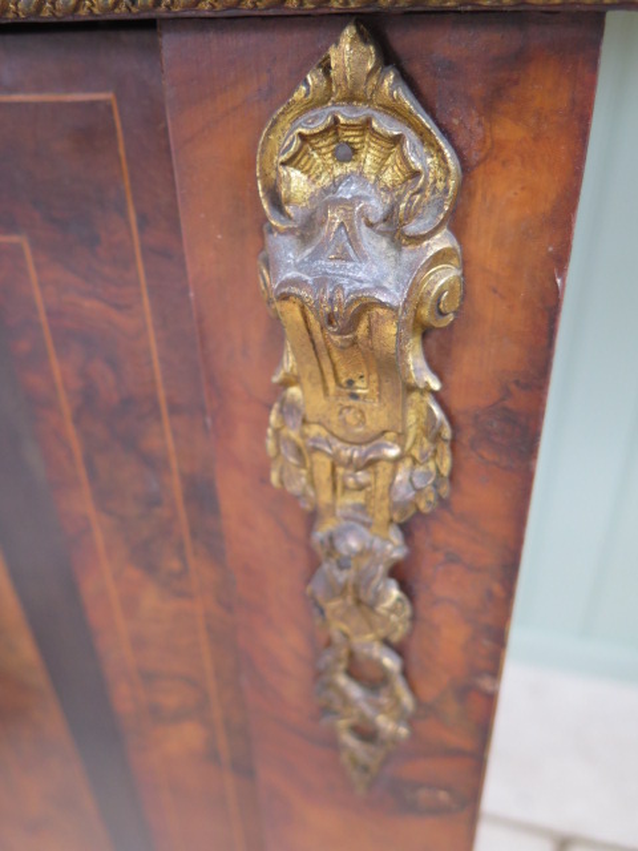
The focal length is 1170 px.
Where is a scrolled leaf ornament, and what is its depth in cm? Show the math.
Location: (358, 359)
Endpoints: (352, 24), (363, 790)
Span in the image = √((363 - 352)² + (790 - 24)²) = 766 px
True span ≈ 19.0 cm
Depth = focal length × true span / span in the image = 1170 × 19.0 / 766 = 29.0 cm
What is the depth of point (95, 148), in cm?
31.8
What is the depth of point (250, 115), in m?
0.29
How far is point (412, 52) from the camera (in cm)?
26.6
